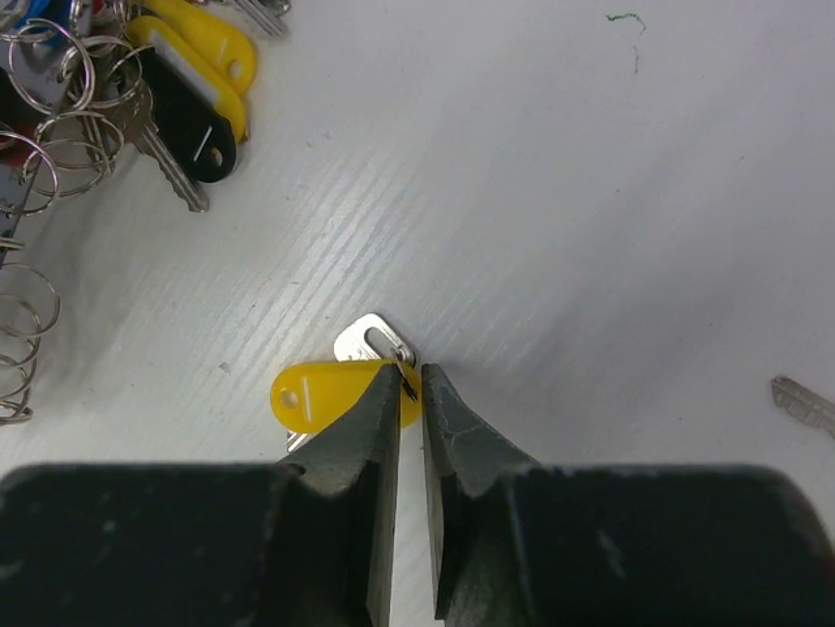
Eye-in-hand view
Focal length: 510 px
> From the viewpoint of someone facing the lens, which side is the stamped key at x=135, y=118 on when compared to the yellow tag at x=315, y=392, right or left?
right
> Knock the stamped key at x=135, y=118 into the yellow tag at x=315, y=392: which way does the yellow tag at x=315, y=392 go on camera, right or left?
right
